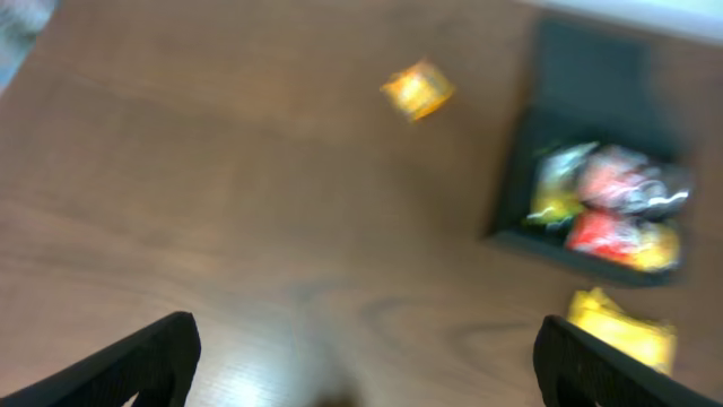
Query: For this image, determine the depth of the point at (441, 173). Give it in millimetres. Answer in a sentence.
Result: It's roughly 520 mm from the lens.
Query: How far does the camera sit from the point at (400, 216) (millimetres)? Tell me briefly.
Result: Estimated at 500 mm.
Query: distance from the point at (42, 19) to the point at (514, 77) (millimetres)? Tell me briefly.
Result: About 744 mm.
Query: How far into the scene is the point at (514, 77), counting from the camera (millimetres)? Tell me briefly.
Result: Somewhere near 569 mm.
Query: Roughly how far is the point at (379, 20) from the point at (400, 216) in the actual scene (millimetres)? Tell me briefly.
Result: Around 327 mm.
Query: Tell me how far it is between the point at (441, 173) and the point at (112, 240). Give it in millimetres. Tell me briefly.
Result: roughly 451 mm
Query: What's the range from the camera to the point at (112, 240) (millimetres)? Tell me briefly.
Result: Somewhere near 478 mm.
